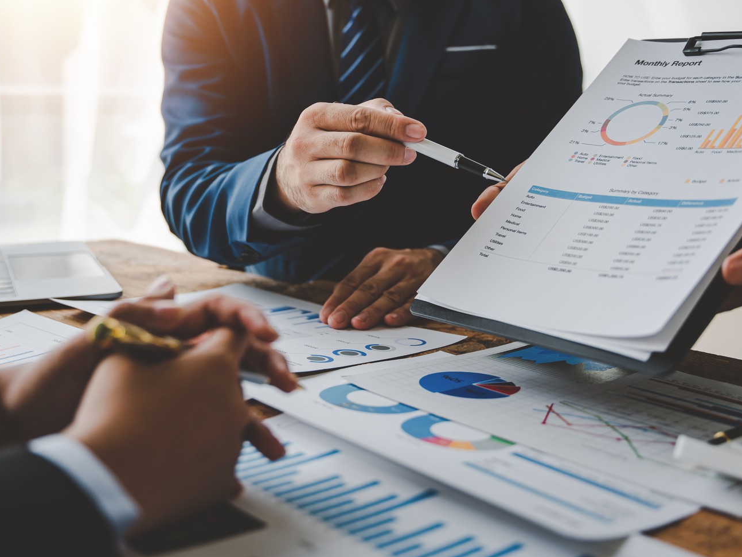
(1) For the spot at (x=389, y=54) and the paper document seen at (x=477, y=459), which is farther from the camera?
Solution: spot at (x=389, y=54)
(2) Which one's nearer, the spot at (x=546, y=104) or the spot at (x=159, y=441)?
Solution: spot at (x=159, y=441)
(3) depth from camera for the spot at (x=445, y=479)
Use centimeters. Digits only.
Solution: 51
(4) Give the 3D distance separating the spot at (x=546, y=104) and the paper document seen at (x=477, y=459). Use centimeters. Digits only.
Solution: 74
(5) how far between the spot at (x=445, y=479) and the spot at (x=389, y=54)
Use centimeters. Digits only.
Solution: 78
